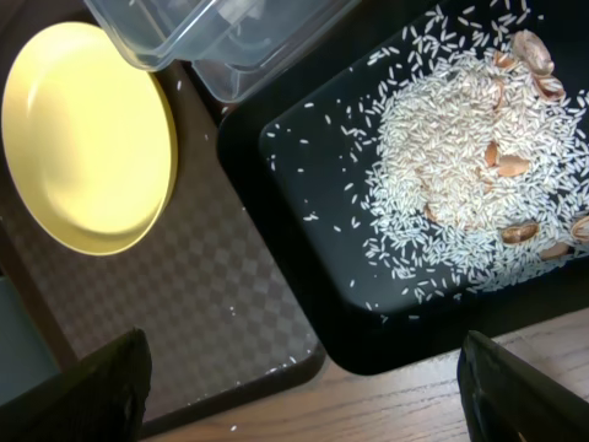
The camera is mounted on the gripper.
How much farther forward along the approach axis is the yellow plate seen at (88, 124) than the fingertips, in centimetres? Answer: 26.6 centimetres
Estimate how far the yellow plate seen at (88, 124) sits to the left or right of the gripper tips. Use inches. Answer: Left: 7.1 inches
